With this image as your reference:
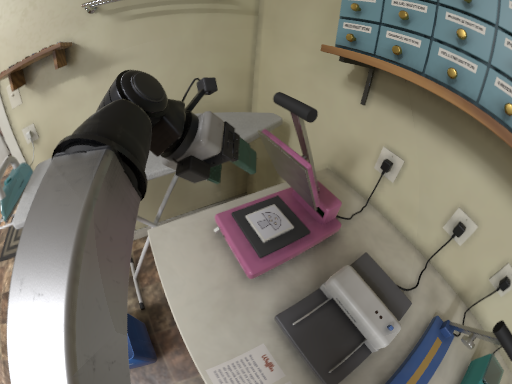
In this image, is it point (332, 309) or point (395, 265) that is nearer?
point (332, 309)

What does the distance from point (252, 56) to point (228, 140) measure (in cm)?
97.3

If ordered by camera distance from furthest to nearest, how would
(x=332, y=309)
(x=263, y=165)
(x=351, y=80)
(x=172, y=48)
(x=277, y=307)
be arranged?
1. (x=263, y=165)
2. (x=172, y=48)
3. (x=351, y=80)
4. (x=277, y=307)
5. (x=332, y=309)

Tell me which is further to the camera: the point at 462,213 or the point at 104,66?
the point at 104,66

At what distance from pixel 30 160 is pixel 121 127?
1.165m

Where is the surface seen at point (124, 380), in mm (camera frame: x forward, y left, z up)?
(74, 85, -121)

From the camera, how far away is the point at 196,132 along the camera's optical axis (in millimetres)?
234

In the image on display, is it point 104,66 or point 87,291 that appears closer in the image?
point 87,291

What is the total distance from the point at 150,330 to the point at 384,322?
3.808ft

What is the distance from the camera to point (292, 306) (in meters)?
0.379

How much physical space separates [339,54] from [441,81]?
0.239 metres

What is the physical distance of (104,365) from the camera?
0.208ft

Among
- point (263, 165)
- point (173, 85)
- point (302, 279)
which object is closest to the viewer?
point (302, 279)

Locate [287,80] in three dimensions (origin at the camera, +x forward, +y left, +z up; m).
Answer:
(0.839, -0.142, 0.504)

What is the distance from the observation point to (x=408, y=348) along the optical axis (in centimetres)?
29.9

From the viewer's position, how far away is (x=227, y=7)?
0.717 metres

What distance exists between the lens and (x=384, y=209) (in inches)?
24.36

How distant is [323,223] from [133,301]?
3.911ft

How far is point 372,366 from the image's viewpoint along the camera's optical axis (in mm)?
285

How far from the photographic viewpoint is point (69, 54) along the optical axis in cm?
48.3

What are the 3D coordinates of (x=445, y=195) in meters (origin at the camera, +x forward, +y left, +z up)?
(0.406, -0.526, -0.010)

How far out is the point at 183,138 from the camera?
22.6 centimetres

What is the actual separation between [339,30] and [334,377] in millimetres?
748
